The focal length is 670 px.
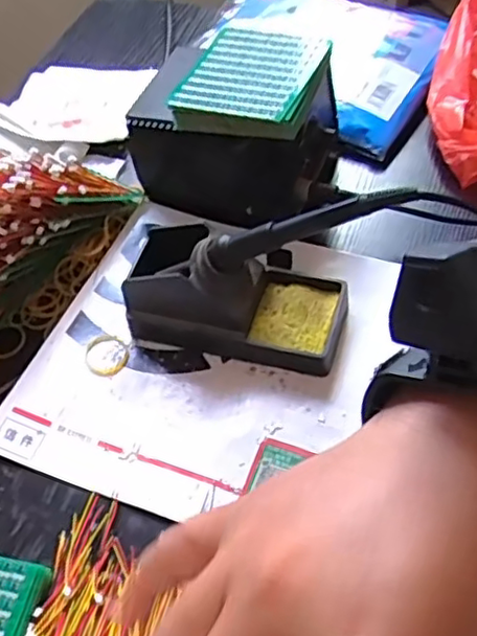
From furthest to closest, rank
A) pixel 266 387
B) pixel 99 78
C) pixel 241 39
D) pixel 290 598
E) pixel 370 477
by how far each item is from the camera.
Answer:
pixel 99 78, pixel 241 39, pixel 266 387, pixel 370 477, pixel 290 598

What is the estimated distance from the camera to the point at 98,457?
0.452 m

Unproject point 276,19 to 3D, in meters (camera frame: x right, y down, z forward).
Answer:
(0.039, -0.304, 0.682)

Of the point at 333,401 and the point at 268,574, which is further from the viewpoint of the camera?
the point at 333,401

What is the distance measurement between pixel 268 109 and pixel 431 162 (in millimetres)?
193

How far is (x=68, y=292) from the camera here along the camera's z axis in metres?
0.537

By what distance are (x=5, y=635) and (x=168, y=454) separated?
0.137 m

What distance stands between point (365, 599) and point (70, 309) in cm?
39.3

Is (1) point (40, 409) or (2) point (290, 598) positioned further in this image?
(1) point (40, 409)

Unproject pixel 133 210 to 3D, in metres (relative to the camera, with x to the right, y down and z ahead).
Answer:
(-0.089, -0.091, 0.578)

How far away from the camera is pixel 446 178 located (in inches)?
22.28

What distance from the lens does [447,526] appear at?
177mm

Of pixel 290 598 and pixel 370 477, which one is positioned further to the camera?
pixel 370 477

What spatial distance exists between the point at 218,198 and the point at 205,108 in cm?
10.7

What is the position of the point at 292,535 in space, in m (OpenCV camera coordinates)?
(0.015, 0.061, 0.186)

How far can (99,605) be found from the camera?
15.09 inches

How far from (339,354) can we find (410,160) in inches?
8.75

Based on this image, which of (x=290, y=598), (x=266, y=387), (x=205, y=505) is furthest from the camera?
(x=266, y=387)

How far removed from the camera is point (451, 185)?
566 millimetres

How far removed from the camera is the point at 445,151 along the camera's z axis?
55.9 centimetres

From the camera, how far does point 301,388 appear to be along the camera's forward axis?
0.466 metres

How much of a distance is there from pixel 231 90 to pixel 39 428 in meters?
0.276

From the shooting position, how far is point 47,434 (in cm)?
46.4
